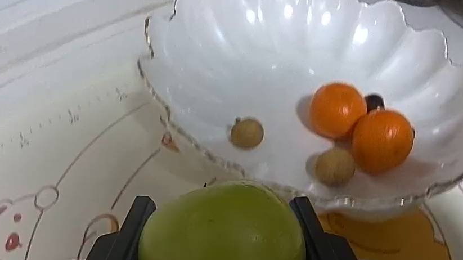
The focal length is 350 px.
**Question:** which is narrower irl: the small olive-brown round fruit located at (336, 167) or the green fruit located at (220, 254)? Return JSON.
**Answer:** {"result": "small olive-brown round fruit"}

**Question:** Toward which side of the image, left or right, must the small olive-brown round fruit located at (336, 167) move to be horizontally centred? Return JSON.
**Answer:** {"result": "left"}

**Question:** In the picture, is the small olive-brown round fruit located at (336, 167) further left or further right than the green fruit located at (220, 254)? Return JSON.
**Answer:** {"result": "right"}

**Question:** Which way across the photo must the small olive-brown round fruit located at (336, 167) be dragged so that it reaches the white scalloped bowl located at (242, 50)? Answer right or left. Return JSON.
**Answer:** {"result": "left"}

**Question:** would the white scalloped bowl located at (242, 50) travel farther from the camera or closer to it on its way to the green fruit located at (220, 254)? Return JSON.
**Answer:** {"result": "closer"}

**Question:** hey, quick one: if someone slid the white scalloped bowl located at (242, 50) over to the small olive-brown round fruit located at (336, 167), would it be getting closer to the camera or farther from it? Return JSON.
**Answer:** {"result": "closer"}

